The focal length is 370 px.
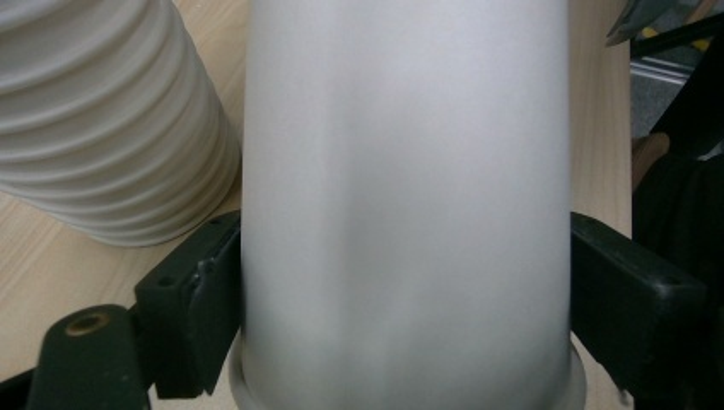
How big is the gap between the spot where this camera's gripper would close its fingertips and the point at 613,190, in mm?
148

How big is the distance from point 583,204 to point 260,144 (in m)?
0.18

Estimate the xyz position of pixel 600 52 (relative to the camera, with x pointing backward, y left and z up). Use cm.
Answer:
(-24.2, -15.6, 10.1)

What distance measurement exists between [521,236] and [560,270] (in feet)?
0.05

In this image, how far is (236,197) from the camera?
18.6 cm

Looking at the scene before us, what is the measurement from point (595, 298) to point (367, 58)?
59 millimetres

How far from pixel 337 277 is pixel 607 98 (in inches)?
9.37

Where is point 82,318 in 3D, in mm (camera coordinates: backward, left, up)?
(-64, 49, -20)

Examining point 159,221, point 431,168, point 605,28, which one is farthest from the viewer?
point 605,28

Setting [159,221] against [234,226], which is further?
[159,221]

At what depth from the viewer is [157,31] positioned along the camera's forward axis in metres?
0.11

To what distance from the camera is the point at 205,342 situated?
0.227 ft

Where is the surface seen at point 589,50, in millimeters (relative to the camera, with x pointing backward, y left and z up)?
(-242, -150, 102)

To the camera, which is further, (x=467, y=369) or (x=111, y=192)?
(x=111, y=192)

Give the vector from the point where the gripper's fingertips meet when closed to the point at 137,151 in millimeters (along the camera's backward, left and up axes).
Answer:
(-10, 85, 26)

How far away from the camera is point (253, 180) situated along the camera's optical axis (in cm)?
7.2

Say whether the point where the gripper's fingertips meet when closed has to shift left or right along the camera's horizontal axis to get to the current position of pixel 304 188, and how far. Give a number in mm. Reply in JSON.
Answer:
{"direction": "left", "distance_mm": 19}

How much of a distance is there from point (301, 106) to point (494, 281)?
4.3 centimetres

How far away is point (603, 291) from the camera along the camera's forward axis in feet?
0.21

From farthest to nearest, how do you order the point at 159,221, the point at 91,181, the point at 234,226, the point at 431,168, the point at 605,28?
1. the point at 605,28
2. the point at 159,221
3. the point at 91,181
4. the point at 234,226
5. the point at 431,168

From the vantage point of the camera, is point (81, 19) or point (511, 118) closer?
point (511, 118)

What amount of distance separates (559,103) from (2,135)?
0.13 metres

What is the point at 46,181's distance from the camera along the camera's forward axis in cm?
11.7

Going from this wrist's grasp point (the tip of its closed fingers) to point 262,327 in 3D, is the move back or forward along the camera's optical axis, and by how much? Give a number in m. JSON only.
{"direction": "back", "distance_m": 0.043}

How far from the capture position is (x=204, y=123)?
0.495 ft

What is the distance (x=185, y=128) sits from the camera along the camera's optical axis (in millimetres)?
139

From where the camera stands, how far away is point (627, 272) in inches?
2.38
